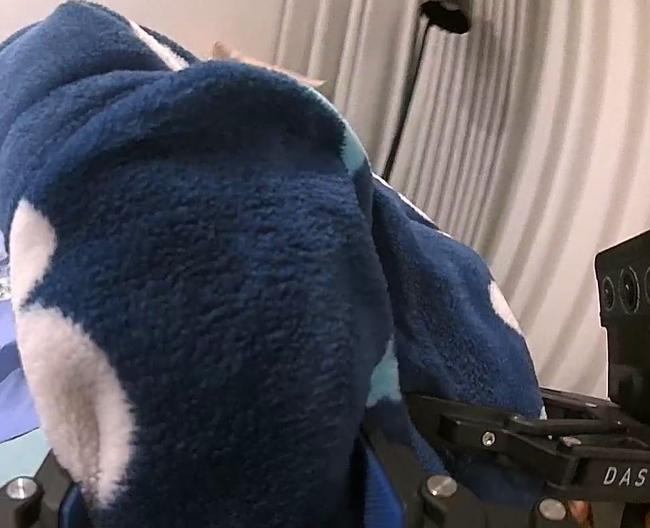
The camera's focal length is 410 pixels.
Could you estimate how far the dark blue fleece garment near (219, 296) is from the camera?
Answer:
About 7.2 centimetres from the camera.
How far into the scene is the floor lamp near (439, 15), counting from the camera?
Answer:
84.7 centimetres, roughly.
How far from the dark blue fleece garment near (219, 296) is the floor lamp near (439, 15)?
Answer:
About 103.6 centimetres, straight-line.
